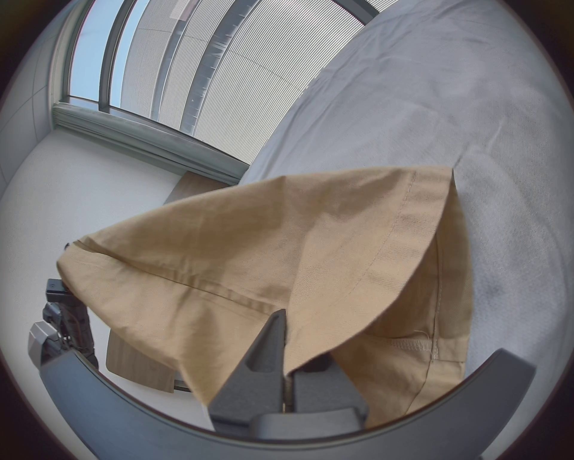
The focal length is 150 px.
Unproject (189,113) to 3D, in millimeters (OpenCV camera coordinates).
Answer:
(-725, -873, 870)

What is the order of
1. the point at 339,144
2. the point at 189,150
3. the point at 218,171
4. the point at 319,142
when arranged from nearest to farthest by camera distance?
the point at 339,144 < the point at 319,142 < the point at 189,150 < the point at 218,171

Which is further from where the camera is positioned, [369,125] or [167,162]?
[167,162]

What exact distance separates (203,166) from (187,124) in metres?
0.37

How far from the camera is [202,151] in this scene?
1021mm

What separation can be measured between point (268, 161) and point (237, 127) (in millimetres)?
683

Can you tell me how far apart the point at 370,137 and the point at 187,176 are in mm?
1397

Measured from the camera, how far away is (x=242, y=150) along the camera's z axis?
1131 mm

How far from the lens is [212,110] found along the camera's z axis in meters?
0.87

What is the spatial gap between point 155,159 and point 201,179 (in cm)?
47.9

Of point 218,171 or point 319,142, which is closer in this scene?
point 319,142

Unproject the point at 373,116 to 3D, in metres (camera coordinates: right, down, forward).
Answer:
(0.108, -0.141, 0.150)

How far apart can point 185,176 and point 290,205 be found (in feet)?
4.46

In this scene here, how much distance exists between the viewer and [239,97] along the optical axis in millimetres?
813

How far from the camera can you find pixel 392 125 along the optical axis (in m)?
0.12

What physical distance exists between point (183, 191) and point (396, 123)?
1.32 metres

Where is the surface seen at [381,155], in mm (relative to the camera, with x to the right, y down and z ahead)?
(92, -72, 127)

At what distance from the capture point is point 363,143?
0.15 m

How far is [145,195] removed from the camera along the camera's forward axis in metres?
0.92

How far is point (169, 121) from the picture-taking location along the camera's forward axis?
35.35 inches

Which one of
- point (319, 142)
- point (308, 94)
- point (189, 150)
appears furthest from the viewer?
point (189, 150)

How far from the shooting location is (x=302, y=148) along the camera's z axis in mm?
308

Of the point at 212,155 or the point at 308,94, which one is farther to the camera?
the point at 212,155
